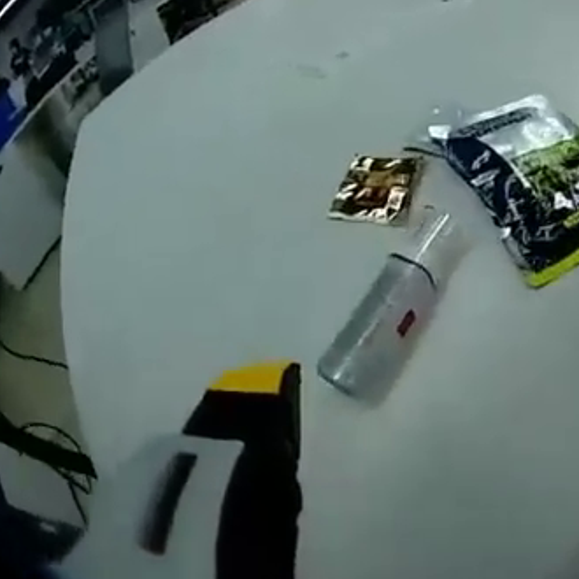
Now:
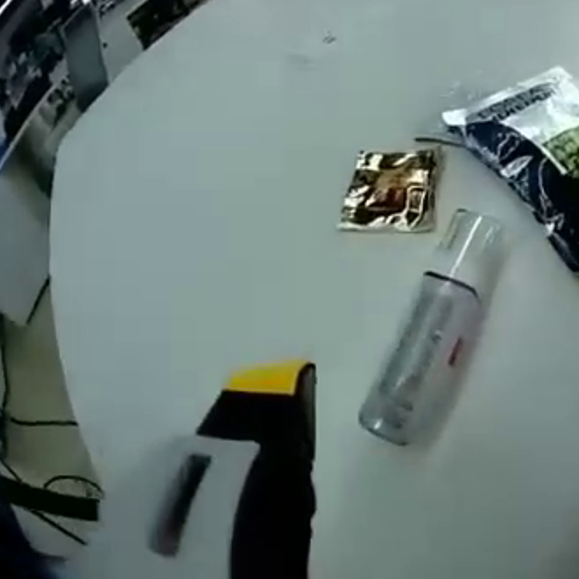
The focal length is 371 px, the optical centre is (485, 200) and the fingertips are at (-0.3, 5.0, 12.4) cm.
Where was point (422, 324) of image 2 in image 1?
[381, 295]
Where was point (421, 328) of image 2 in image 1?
[380, 299]
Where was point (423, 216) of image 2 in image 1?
[400, 213]
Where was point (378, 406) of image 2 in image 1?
[335, 360]
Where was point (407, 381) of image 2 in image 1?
[362, 342]
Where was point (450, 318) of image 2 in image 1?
[403, 290]
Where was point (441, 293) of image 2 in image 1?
[404, 275]
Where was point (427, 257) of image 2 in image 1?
[395, 244]
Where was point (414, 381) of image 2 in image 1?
[367, 342]
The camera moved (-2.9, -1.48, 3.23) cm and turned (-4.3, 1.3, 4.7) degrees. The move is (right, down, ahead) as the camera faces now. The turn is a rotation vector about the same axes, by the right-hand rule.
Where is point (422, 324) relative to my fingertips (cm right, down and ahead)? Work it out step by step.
Match in image 1: (381, 295)
Lens distortion: small
With the camera's turn undone = (381, 295) rotated by (4.3, -1.3, -4.7) degrees = (381, 275)
Shift in y = 275 − 324 = -49 px
Pixels from centre = 275 − 200 = 75 px
Depth = (focal length × move down − pixels from centre × move ahead) / shift = (371 × (-1.48) − 75 × 3.23) / (-49) = (-549.08 − 242.25) / (-49) = -791.33 / (-49) = 16.1 cm
Right of the camera ≈ -2.9 cm
Down from the camera ≈ 5.7 cm
From the fingertips = (right, down, depth) − fingertips = (-2.9, 5.7, 16.1) − (-0.3, 5.0, 12.4) = (-2.6, 0.7, 3.7) cm
Between the fingers? no
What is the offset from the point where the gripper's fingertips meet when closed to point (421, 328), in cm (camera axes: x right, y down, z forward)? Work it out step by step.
Match in image 1: (380, 299)
Lens distortion: small
With the camera's turn undone = (380, 299) rotated by (4.3, -1.3, -4.7) degrees = (380, 279)
Shift in y = 279 − 328 = -49 px
Pixels from centre = 279 − 200 = 79 px
Depth = (focal length × move down − pixels from centre × move ahead) / shift = (371 × (-1.48) − 79 × 3.23) / (-49) = (-549.08 − 255.17) / (-49) = -804.25 / (-49) = 16.4 cm
Right of the camera ≈ -3.0 cm
Down from the camera ≈ 6.0 cm
From the fingertips = (right, down, depth) − fingertips = (-3.0, 6.0, 16.4) − (-0.3, 5.0, 12.4) = (-2.7, 1.0, 4.0) cm
Between the fingers? no
